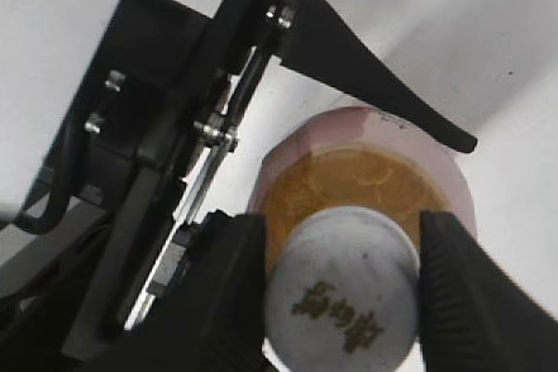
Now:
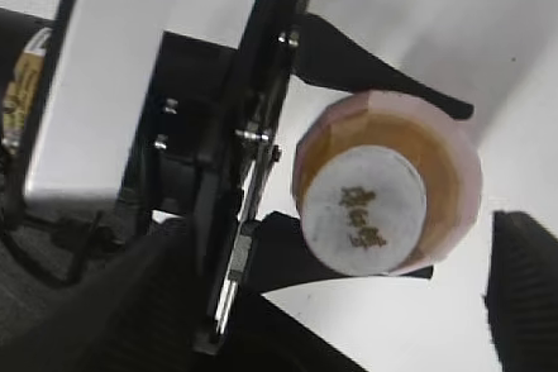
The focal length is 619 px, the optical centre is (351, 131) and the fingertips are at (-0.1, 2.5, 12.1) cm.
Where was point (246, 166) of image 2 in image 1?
[195, 157]
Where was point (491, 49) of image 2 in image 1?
[491, 56]
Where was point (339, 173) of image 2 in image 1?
[318, 255]
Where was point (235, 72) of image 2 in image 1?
[205, 50]
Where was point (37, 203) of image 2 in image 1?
out of view
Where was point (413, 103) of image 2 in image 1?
[415, 138]
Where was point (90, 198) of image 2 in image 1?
out of view
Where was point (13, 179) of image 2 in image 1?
out of view
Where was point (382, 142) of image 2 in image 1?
[374, 198]
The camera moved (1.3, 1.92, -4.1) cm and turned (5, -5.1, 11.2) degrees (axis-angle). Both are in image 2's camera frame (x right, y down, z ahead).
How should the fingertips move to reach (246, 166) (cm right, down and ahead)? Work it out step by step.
Same point in image 1: (195, 157)
Lens distortion: small
Without the rotation = (195, 157) rotated by (-5, 5.1, -11.2) degrees = (264, 235)
Shift in y = 235 - 166 = 69 px
Pixels from centre = 235 - 131 = 104 px
Depth = (focal length · move down - pixels from centre · move ahead) / shift = (619 · 1.92 - 104 · (-4.1)) / 69 = (1188.48 - (-426.4)) / 69 = 1614.88 / 69 = 23.4 cm
Right of the camera = (x - centre x) · depth / focal length = (246 - 351) · 23.4 / 619 = -4.0 cm
Down from the camera = (y - centre y) · depth / focal length = (166 - 131) · 23.4 / 619 = 1.3 cm
Offset = (right, down, depth) - fingertips = (-4.0, 1.3, 23.4) - (-0.1, 2.5, 12.1) = (-3.9, -1.2, 11.3) cm
Would the fingertips close on that exact spot? no
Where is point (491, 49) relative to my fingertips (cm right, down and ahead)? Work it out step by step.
Same point in image 1: (491, 56)
Lens distortion: small
Without the rotation = (491, 56) rotated by (-5, 5.1, -11.2) degrees = (536, 77)
Shift in x = 536 - 491 = 45 px
Pixels from centre = 536 - 351 = 185 px
Depth = (focal length · move right - pixels from centre · move ahead) / shift = (619 · 1.3 - 185 · (-4.1)) / 45 = (804.7 - (-758.5)) / 45 = 1563.2 / 45 = 34.7 cm
Right of the camera = (x - centre x) · depth / focal length = (491 - 351) · 34.7 / 619 = 7.8 cm
Down from the camera = (y - centre y) · depth / focal length = (49 - 131) · 34.7 / 619 = -4.6 cm
Offset = (right, down, depth) - fingertips = (7.8, -4.6, 34.7) - (-0.1, 2.5, 12.1) = (7.9, -7.1, 22.6) cm
Would the fingertips close on that exact spot? no
